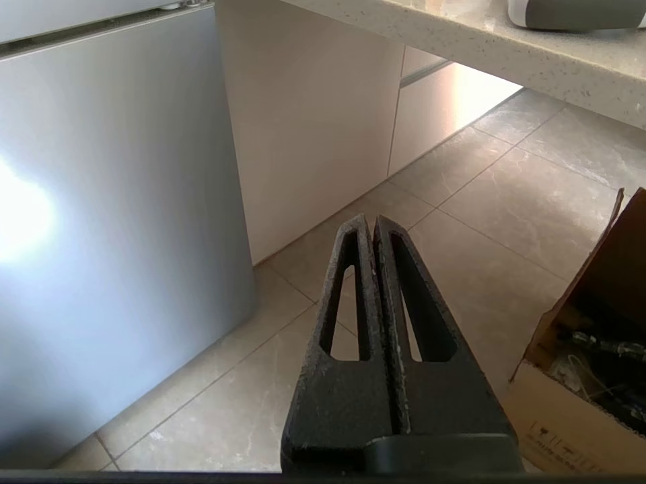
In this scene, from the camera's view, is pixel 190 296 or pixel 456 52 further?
pixel 190 296

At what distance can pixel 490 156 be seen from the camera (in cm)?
164.5

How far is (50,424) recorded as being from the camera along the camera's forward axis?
2.753ft

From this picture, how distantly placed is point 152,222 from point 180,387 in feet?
1.517

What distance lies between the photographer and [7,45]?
0.507 metres

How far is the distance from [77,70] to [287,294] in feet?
2.521

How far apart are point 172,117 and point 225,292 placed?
1.485 ft

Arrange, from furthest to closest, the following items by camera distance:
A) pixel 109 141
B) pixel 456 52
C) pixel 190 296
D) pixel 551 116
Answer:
1. pixel 551 116
2. pixel 190 296
3. pixel 109 141
4. pixel 456 52

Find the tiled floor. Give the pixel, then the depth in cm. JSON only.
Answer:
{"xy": [494, 202], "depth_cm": 147.1}

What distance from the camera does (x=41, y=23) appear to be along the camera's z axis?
0.511 metres

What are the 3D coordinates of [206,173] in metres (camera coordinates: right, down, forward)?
(-0.211, -0.126, 0.797)

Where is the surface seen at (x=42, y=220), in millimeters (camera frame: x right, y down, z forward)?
(-400, -31, 626)

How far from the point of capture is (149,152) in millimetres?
691

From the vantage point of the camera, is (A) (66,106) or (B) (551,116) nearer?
(A) (66,106)

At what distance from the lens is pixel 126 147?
26.00 inches

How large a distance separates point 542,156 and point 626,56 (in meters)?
1.411

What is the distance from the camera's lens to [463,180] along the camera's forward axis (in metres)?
1.554

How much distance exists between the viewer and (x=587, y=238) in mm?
1341
